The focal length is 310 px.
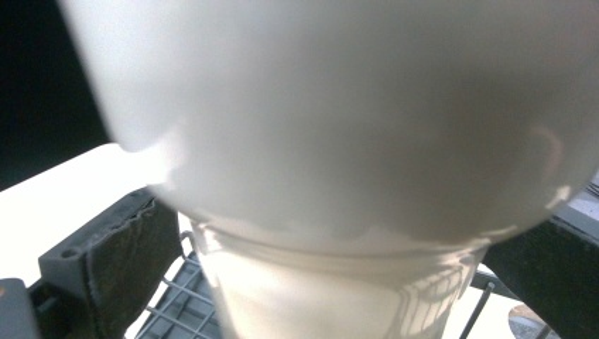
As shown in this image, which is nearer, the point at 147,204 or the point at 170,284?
the point at 147,204

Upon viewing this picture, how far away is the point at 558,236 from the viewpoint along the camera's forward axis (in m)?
0.065

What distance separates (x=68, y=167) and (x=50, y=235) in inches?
5.48

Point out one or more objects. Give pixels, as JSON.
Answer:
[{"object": "cup", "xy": [339, 141]}]

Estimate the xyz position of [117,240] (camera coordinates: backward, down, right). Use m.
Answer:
(-0.065, 0.015, -0.038)

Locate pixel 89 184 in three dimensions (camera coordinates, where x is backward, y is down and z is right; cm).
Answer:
(-37.6, 1.7, -25.8)

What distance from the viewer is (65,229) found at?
12.14 inches

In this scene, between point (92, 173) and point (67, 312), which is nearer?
point (67, 312)

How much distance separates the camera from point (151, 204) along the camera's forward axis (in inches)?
2.94

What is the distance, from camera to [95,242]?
60mm

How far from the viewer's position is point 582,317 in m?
0.065

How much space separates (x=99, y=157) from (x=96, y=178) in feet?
0.196

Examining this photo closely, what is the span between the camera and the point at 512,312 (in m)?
0.235

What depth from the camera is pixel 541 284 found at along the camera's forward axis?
71 millimetres

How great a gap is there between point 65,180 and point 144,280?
40.3cm

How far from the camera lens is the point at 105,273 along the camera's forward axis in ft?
0.203

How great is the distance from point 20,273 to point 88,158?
20.1 centimetres

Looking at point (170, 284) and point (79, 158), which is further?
point (79, 158)
